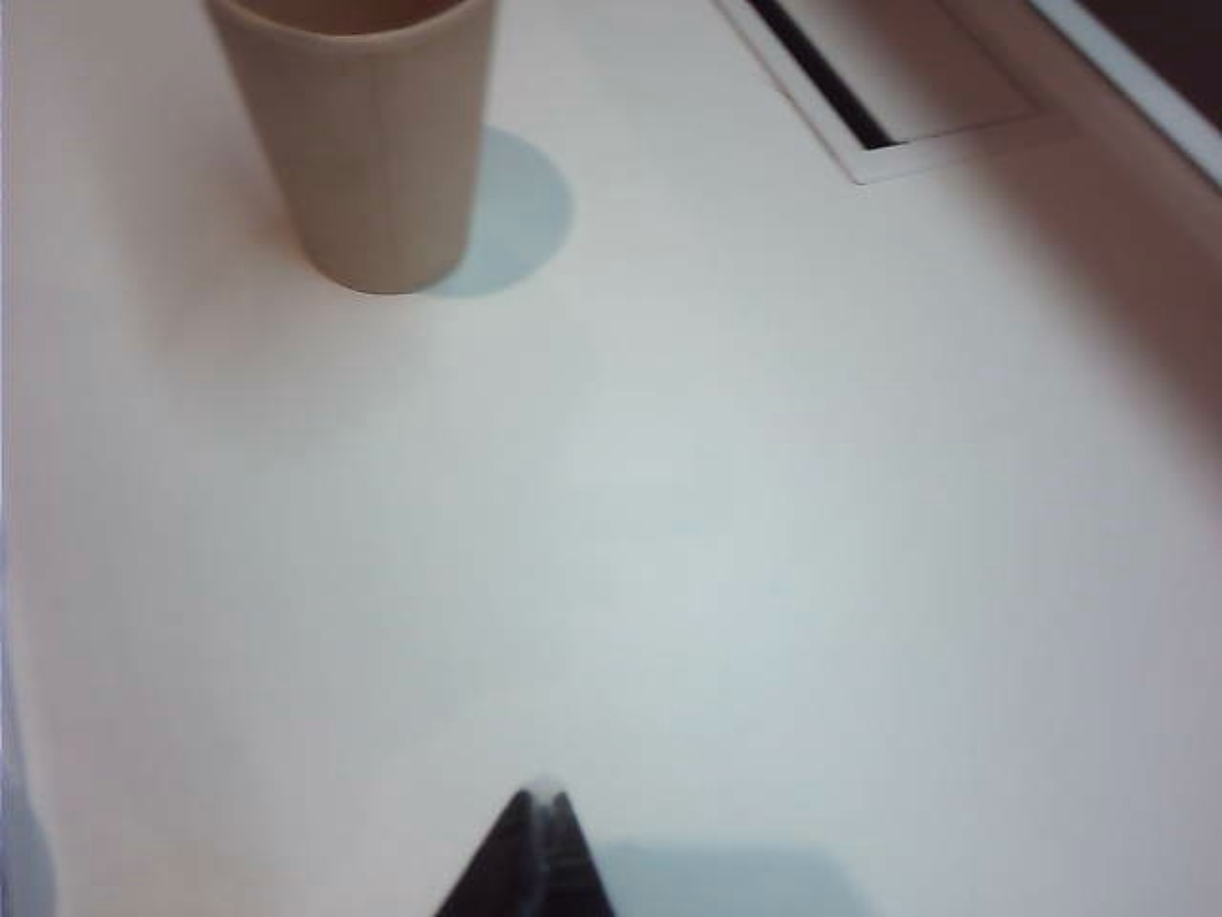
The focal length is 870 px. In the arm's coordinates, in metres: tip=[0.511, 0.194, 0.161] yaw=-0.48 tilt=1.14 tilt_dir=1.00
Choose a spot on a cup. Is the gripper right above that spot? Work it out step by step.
Cup: pixel (363, 90)
Where the gripper would land: (475, 905)
Gap right in the picture ~ -0.050 m
Gap up in the picture ~ 0.163 m
Picture right, in the arm's axes = (cos(yaw), sin(yaw)) = (cos(-0.48), sin(-0.48)) = (0.887, -0.462)
Picture up, in the arm's axes = (-sin(yaw), cos(yaw)) = (0.462, 0.887)
Move = gap right * picture right + gap up * picture up = -0.050 * (0.887, -0.462) + 0.163 * (0.462, 0.887) = (0.031, 0.168) m
Target = tip + move = (0.511, 0.194) + (0.031, 0.168) = (0.542, 0.362) m
Distance to move = sqrt(0.031**2 + 0.168**2) = 0.171 m
Lined up (within 0.02 m)? 0.171 >= 0.02, so no
